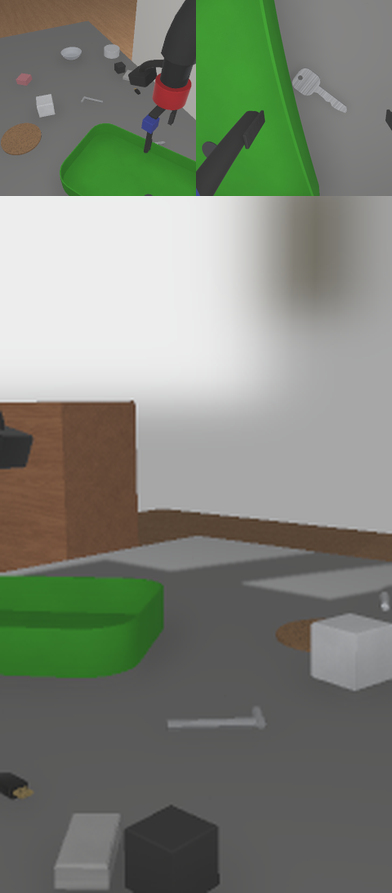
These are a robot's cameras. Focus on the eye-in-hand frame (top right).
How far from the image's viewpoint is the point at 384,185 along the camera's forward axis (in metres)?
0.194

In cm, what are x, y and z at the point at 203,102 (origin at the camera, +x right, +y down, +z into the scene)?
(-9.1, 0.4, 18.2)

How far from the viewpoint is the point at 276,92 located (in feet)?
0.554

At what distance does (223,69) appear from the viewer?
0.553 feet

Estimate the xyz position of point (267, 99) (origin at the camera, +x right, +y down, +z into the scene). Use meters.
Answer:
(-0.023, 0.002, 0.172)

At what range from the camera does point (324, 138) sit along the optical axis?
0.594ft

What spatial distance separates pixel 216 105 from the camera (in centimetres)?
18.1

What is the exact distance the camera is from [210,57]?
0.167 meters

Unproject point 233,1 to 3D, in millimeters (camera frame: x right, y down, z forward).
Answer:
(-55, -81, 148)

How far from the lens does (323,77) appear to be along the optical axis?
0.162m

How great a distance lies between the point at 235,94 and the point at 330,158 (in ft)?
0.366

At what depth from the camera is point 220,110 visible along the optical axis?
18.2cm

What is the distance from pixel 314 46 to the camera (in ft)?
0.508
